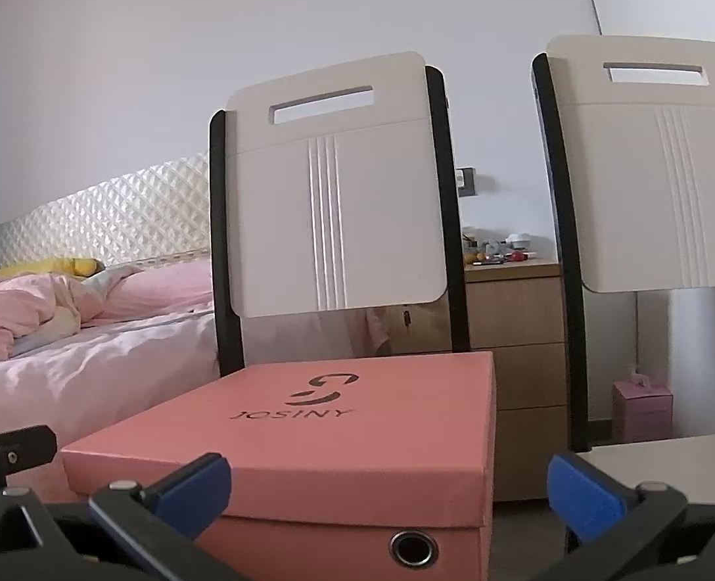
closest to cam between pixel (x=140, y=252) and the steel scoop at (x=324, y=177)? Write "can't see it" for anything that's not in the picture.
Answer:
can't see it
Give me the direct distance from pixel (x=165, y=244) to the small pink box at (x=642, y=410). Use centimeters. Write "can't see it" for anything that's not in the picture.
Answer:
150.7
